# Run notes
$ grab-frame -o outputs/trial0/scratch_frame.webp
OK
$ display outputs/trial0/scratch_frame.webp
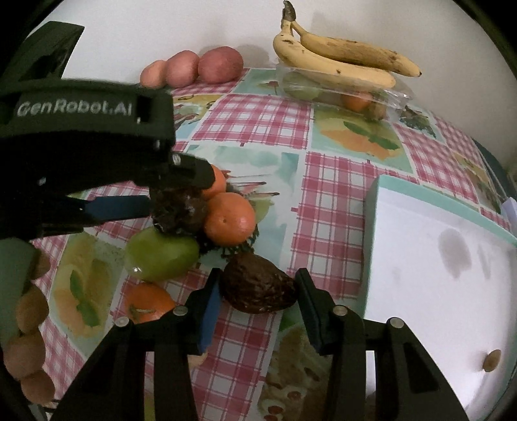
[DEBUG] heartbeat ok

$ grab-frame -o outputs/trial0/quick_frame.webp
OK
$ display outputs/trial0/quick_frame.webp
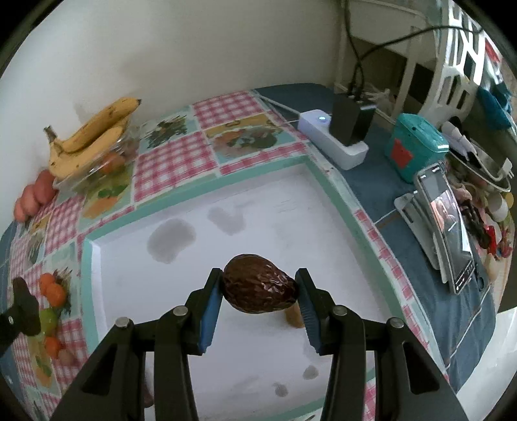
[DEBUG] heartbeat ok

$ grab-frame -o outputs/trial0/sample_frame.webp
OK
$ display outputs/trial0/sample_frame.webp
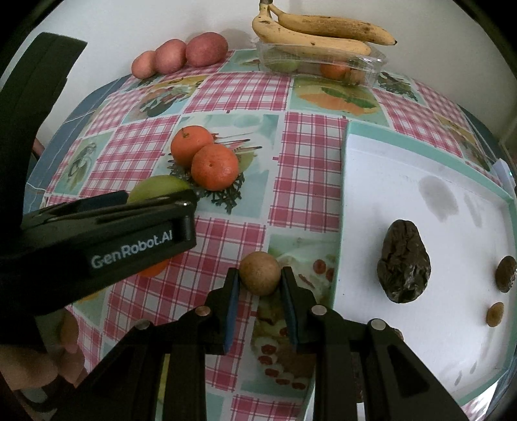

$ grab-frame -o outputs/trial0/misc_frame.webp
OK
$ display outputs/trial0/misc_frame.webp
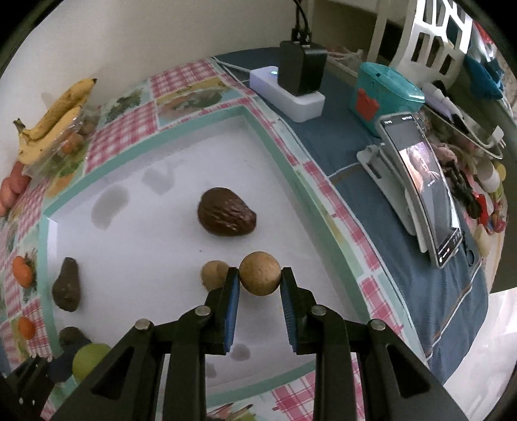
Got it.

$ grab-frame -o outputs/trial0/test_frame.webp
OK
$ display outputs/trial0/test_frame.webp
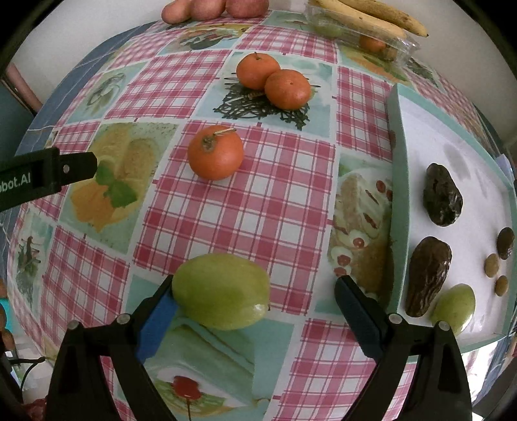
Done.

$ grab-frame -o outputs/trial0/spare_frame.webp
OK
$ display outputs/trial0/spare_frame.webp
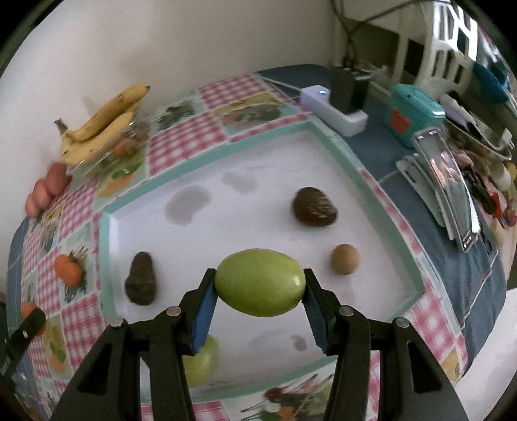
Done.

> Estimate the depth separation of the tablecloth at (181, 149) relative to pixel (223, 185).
Relative to pixel (223, 185), the tablecloth at (181, 149) is further back by 36 mm.
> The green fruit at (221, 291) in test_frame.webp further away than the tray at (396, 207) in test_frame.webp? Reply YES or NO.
NO.
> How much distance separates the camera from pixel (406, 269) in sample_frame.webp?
The estimated depth of pixel (406, 269) in sample_frame.webp from the camera is 85 mm.
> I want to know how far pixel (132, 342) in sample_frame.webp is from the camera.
In camera coordinates, pixel (132, 342) in sample_frame.webp has a depth of 56 mm.
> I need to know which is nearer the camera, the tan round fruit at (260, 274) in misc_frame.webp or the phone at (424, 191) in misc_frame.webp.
Between the phone at (424, 191) in misc_frame.webp and the tan round fruit at (260, 274) in misc_frame.webp, the nearer to the camera turns out to be the tan round fruit.
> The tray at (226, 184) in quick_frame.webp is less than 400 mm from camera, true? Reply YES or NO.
YES.
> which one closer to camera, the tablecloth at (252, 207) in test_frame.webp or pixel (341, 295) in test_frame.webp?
Between the tablecloth at (252, 207) in test_frame.webp and pixel (341, 295) in test_frame.webp, the one that comes first in depth is pixel (341, 295) in test_frame.webp.
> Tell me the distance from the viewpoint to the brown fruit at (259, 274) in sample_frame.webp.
Measured from the camera, the brown fruit at (259, 274) in sample_frame.webp is 108 mm away.
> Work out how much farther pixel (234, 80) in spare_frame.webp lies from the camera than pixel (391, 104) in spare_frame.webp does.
The extra depth of pixel (234, 80) in spare_frame.webp over pixel (391, 104) in spare_frame.webp is 137 mm.
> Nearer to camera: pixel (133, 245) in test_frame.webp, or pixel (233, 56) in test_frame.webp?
Of pixel (133, 245) in test_frame.webp and pixel (233, 56) in test_frame.webp, the one in front from the camera's view is pixel (133, 245) in test_frame.webp.
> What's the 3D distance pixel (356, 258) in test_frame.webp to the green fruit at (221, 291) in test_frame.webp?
distance from pixel (356, 258) in test_frame.webp to the green fruit at (221, 291) in test_frame.webp is roughly 87 mm
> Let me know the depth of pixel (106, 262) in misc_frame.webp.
The scene depth at pixel (106, 262) in misc_frame.webp is 146 mm.
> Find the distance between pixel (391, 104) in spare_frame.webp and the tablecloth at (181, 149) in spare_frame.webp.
The tablecloth at (181, 149) in spare_frame.webp lies at a distance from pixel (391, 104) in spare_frame.webp of about 329 mm.
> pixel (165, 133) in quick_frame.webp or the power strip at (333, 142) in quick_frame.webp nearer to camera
Between pixel (165, 133) in quick_frame.webp and the power strip at (333, 142) in quick_frame.webp, the lens is nearest to the power strip at (333, 142) in quick_frame.webp.
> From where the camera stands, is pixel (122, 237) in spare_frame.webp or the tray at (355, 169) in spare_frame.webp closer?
Of pixel (122, 237) in spare_frame.webp and the tray at (355, 169) in spare_frame.webp, the camera is closer to the tray at (355, 169) in spare_frame.webp.
